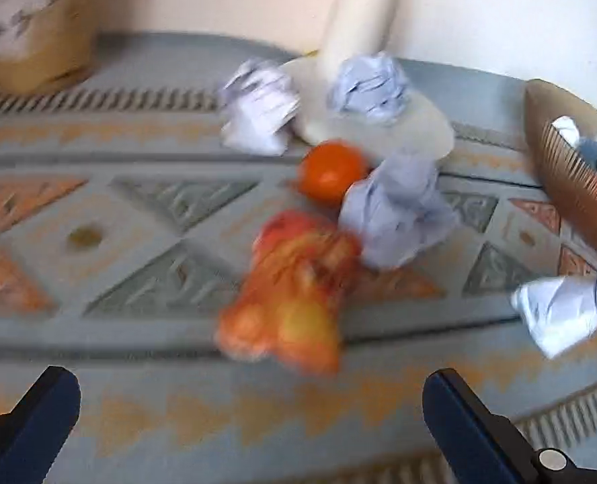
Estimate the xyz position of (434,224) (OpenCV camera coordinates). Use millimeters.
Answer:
(73, -9, 213)

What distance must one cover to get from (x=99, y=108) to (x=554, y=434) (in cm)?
34.9

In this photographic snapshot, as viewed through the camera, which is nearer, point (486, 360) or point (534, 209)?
point (486, 360)

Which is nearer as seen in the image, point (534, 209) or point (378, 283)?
point (378, 283)

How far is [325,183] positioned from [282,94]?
0.06 m

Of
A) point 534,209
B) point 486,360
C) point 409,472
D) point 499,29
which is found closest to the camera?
point 409,472

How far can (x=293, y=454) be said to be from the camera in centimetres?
14.3

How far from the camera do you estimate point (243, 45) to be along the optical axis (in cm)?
35.4

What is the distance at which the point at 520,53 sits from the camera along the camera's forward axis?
409 millimetres

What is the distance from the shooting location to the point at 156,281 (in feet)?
0.58

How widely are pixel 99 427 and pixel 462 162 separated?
0.32 m

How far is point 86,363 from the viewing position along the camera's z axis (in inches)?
5.64

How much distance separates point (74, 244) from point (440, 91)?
1.243 feet

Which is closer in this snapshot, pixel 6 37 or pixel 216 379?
pixel 216 379

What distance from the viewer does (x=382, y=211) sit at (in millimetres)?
203

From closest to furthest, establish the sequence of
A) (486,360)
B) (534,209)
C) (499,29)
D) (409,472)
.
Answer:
(409,472) < (486,360) < (534,209) < (499,29)

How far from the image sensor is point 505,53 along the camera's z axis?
1.338 feet

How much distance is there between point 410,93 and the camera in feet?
1.15

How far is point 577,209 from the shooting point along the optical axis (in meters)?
0.28

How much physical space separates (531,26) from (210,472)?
521mm

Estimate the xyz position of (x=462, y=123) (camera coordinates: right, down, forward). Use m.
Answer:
(0.166, -0.118, 0.381)

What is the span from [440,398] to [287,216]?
12.6 cm

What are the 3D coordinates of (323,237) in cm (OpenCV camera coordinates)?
(1.1, -0.2, 19.0)
